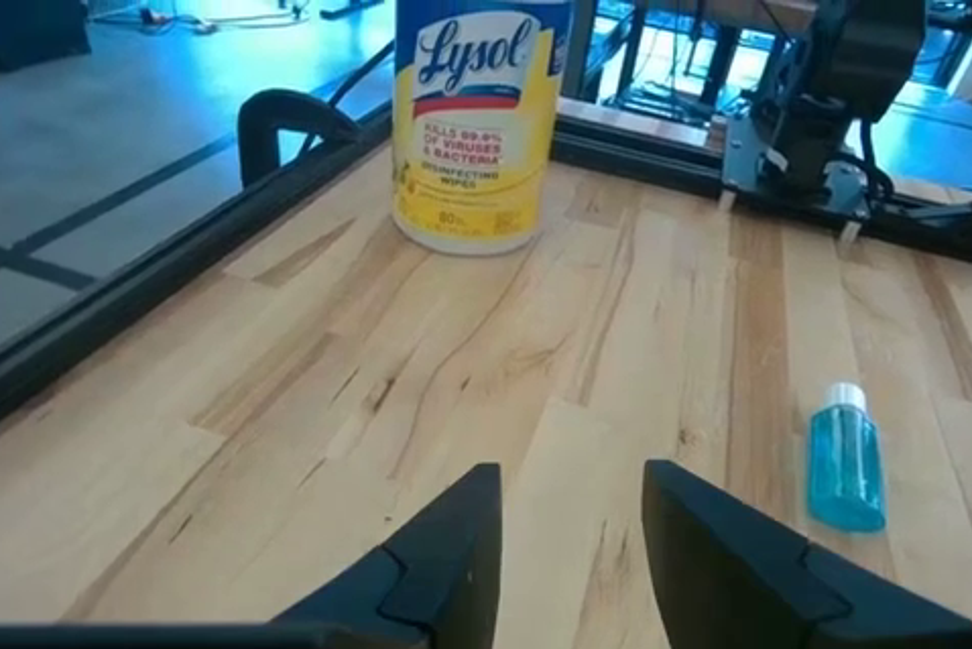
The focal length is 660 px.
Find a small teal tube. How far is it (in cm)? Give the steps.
Pixel: (846, 477)
Edge pixels: (810, 460), (879, 456)
Size in pixels = sqrt((879 - 810)^2 + (460 - 456)^2) = 69 px
Actual size ≈ 3.4 cm
Depth = focal length * actual size / size in pixels = 660 * 3.4 / 69 = 32.5 cm
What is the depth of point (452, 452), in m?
0.317
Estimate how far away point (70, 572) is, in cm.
24.4
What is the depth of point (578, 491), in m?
0.307
